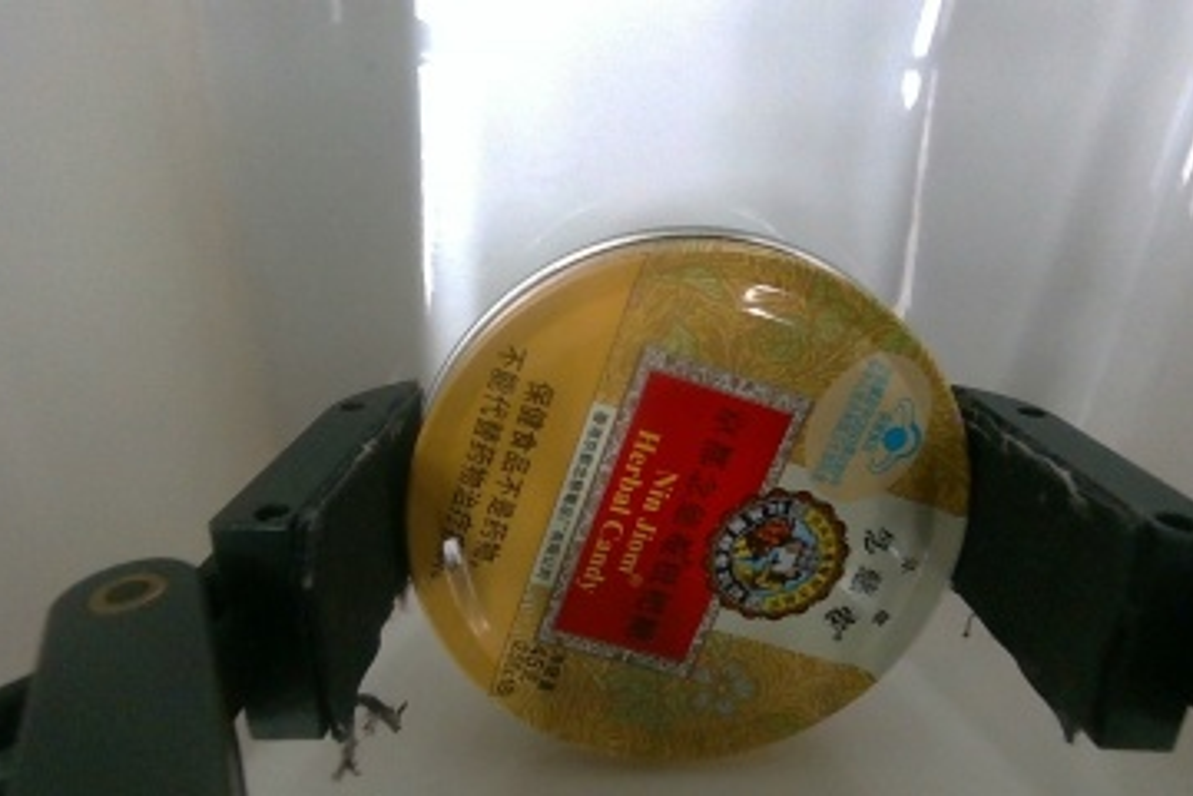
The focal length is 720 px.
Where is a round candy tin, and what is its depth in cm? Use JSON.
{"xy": [687, 509], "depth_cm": 8.5}
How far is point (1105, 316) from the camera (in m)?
0.126
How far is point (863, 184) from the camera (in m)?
0.117
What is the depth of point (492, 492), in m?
0.085
